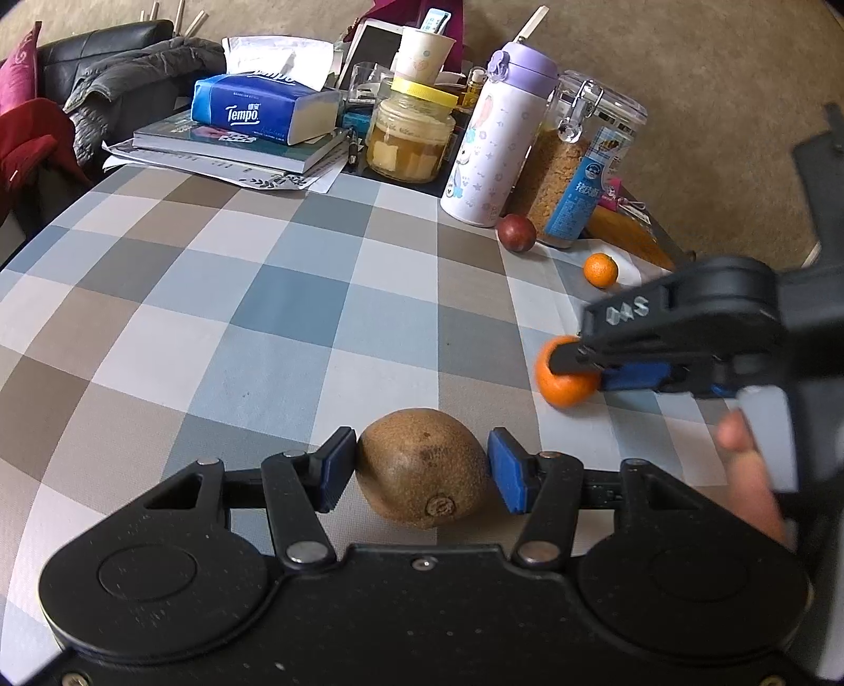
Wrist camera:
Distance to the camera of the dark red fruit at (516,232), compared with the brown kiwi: farther.
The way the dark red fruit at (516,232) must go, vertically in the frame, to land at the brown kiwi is down.
